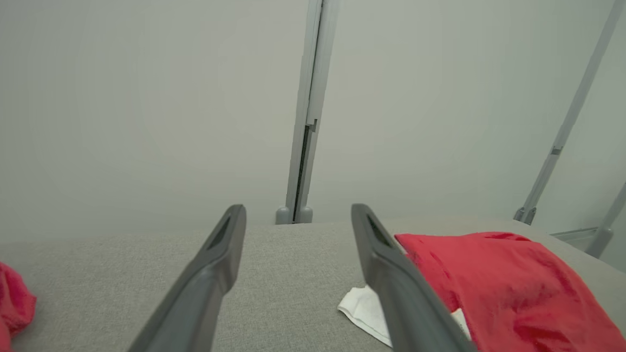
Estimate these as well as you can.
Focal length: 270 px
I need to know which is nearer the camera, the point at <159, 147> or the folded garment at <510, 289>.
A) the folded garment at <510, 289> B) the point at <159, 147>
A
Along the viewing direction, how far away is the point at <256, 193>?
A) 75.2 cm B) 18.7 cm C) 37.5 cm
A
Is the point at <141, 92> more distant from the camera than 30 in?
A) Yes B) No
B
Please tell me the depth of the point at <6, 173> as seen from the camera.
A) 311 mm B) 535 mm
B
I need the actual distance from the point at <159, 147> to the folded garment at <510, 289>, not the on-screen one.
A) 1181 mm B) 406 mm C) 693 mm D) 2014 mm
C
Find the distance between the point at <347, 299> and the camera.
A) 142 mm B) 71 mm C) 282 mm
C
